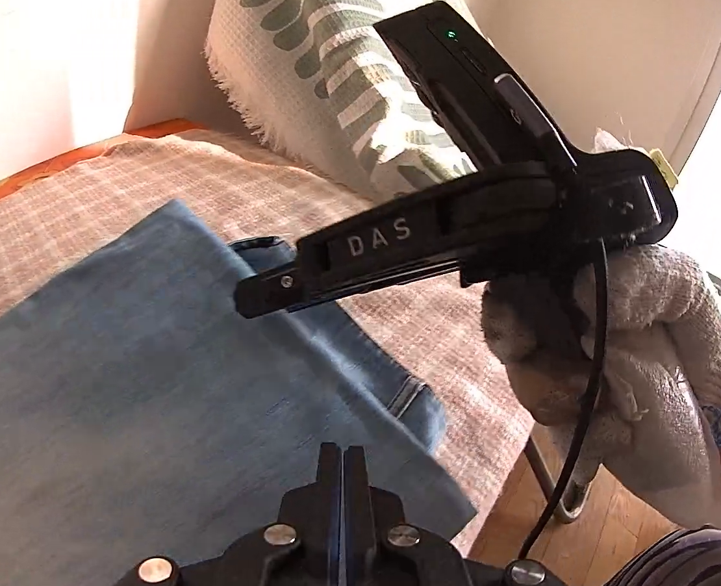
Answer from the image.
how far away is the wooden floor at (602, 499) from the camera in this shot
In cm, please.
67.3
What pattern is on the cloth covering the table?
A pink and white check
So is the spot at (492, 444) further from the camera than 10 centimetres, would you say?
Yes
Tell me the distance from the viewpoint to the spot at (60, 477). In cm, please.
13.8
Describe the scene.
Folded blue denim lies on a cloth-covered surface, with a patterned cushion behind it. A gloved hand on the right holds a black device with a cable, and black gripper jaws point in from the bottom edge. Bright light falls across the room.
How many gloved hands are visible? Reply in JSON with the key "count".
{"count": 1}
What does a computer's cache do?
Stores frequently used data for faster access
